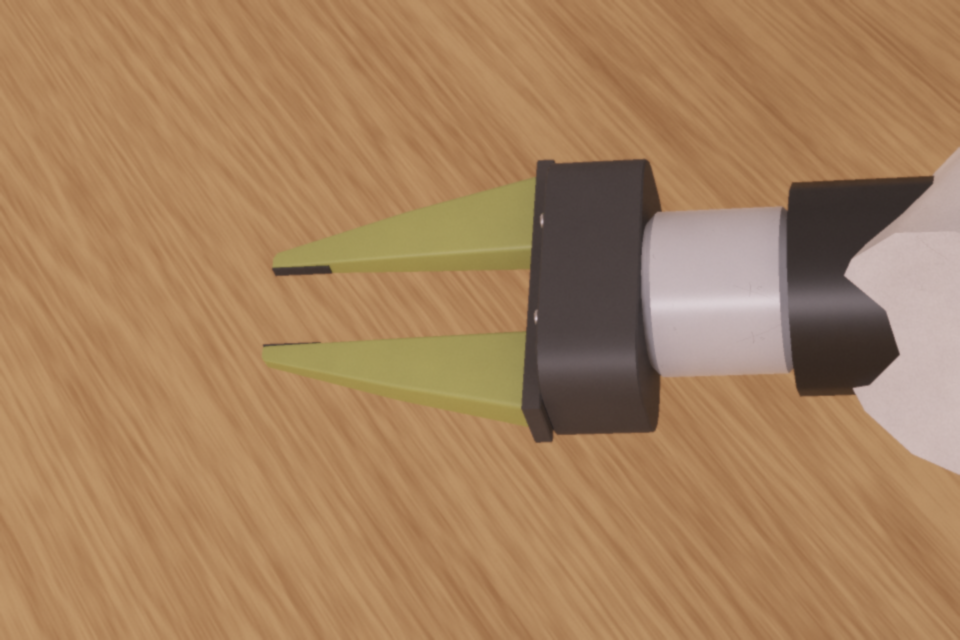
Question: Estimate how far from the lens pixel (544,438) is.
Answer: approximately 30.1 in

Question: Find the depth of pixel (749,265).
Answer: approximately 29.2 in

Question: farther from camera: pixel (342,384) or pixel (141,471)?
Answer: pixel (141,471)

